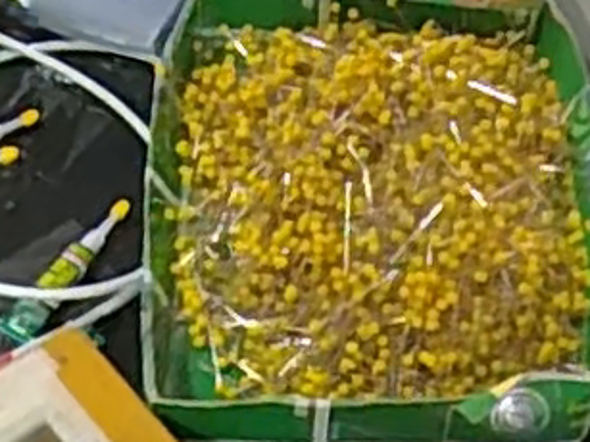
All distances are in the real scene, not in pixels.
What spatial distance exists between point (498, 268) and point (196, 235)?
0.466 ft

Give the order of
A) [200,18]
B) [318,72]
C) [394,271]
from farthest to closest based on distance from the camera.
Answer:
[200,18] → [318,72] → [394,271]

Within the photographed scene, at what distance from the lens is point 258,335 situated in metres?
0.539

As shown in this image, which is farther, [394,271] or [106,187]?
[106,187]

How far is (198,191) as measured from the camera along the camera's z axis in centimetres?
58.4

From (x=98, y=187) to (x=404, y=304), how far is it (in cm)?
17.6

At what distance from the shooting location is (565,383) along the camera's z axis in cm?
49.3

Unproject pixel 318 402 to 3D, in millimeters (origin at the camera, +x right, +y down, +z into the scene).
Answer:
(10, 76, 502)

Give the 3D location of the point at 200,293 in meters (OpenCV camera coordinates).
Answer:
(-0.043, 0.033, 0.555)

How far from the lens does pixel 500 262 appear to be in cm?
52.9

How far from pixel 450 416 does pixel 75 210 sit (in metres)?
0.214

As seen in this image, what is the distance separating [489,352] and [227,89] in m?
0.194

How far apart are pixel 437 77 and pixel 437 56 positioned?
0.018m

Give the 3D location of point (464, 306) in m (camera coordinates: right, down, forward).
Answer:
(0.074, 0.037, 0.525)

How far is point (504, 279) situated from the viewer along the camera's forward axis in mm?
529

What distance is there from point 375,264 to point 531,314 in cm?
7.4

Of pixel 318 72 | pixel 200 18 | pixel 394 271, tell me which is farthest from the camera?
pixel 200 18

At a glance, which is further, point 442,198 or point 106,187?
point 106,187

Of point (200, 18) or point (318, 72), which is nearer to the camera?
point (318, 72)

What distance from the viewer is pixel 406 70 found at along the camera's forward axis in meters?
0.588

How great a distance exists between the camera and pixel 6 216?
1.945ft

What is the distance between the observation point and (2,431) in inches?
19.07

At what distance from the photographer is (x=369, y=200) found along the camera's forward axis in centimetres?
54.1
